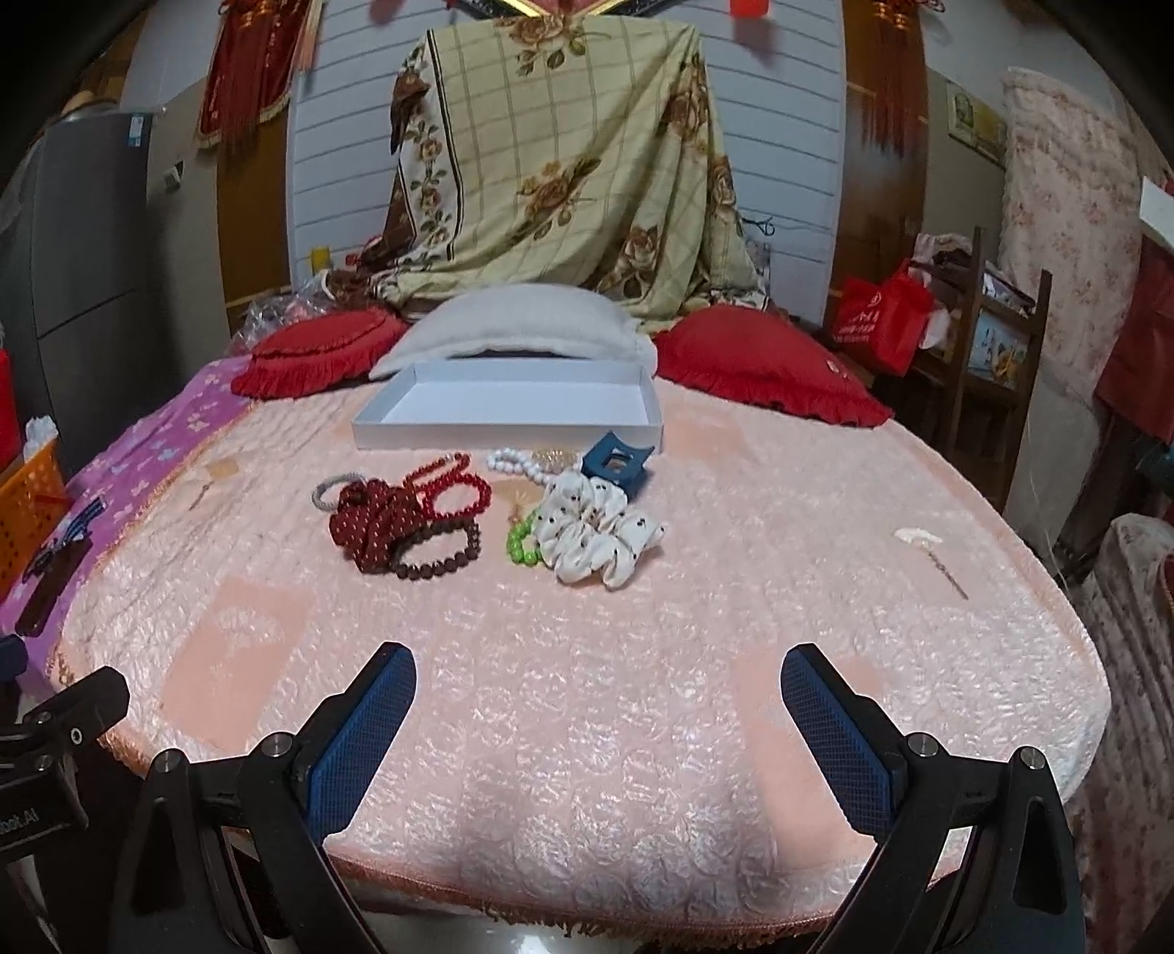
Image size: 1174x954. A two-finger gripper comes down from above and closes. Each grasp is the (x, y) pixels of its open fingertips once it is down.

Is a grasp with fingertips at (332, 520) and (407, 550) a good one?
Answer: Yes

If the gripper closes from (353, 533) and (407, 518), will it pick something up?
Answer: No

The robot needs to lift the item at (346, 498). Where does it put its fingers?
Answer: [[329, 542], [431, 509]]

